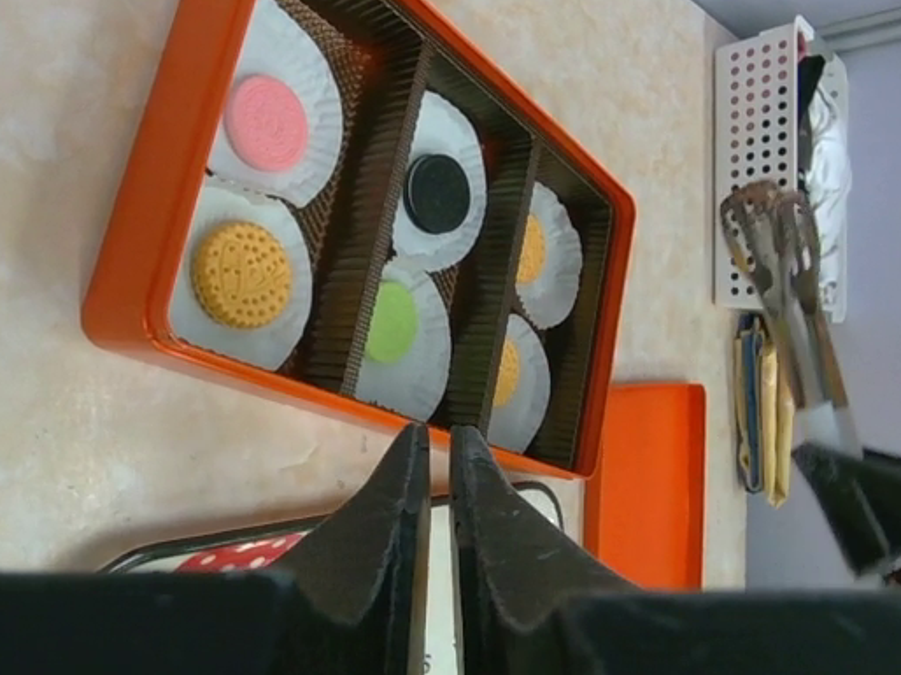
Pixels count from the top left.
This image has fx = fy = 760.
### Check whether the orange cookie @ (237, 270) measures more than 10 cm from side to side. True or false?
False

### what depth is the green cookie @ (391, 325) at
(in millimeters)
413 mm

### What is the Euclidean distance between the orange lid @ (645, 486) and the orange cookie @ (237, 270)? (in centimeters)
46.4 cm

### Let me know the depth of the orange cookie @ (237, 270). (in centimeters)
33.9 cm

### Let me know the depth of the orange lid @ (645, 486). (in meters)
0.676 m

